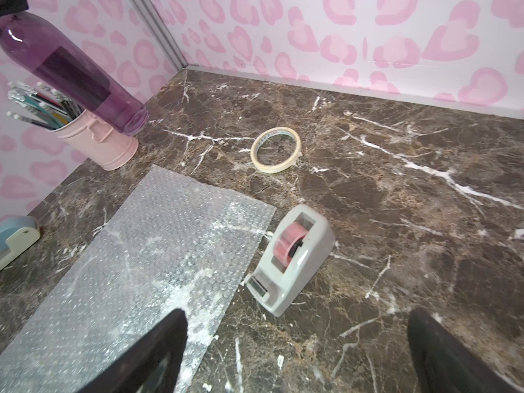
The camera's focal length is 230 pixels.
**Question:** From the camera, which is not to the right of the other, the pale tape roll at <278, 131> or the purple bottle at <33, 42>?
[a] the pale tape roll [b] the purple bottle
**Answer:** [b]

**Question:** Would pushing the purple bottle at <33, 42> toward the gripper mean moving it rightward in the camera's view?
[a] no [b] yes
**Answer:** [b]

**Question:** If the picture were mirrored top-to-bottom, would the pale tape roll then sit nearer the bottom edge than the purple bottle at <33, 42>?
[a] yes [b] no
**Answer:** [b]

